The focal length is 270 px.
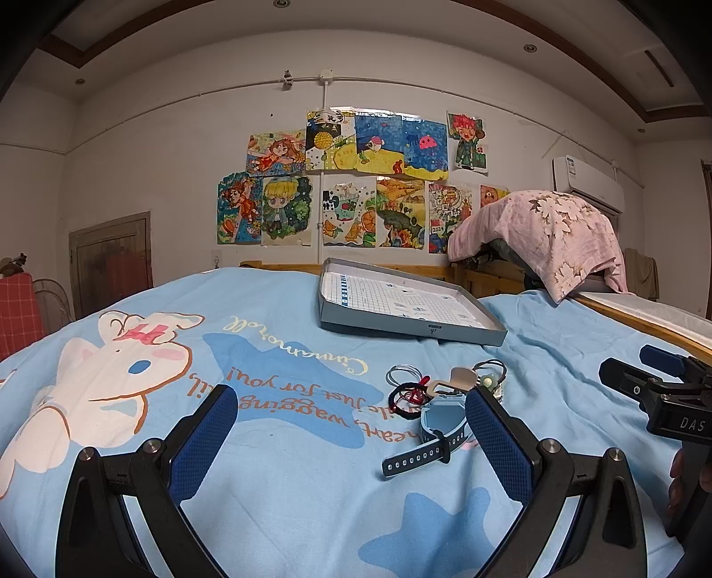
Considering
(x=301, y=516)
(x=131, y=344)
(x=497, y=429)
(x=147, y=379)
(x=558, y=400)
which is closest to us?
(x=497, y=429)

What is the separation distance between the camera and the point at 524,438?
66 mm

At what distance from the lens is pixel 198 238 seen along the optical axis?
1.27 m

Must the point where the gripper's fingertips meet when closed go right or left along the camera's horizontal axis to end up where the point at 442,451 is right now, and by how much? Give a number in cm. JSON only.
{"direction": "right", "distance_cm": 7.3}

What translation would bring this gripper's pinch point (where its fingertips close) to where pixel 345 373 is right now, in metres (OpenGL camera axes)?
(-0.008, -0.044, -0.198)

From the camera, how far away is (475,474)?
16.5 cm

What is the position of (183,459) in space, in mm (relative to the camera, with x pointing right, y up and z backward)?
(-49, -44, -60)

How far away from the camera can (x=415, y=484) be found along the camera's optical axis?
0.548 ft

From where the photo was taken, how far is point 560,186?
124.2 cm

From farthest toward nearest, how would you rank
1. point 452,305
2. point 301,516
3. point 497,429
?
point 452,305 → point 301,516 → point 497,429

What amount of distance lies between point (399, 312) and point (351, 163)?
40.87 inches

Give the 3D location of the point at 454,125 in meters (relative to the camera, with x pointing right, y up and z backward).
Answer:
(0.570, 1.023, -1.198)

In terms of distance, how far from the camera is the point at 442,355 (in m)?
0.42

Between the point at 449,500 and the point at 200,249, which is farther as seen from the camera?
the point at 200,249

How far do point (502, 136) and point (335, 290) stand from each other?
1.53 m

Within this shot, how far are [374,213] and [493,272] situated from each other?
2.081ft

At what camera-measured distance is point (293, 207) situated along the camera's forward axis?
126.9cm

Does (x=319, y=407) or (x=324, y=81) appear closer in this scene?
(x=319, y=407)

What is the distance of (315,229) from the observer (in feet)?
4.28

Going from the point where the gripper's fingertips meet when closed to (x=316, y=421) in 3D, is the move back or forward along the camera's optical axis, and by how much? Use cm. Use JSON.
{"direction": "forward", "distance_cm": 8.9}

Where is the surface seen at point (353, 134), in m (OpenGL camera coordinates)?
(0.007, 0.893, -1.192)

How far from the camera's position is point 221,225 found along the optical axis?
1.26 m

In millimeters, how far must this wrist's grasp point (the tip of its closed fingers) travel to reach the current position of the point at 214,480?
114

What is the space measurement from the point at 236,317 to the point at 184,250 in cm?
123.8

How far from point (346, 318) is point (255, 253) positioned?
1.06 m

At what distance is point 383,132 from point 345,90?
0.33m
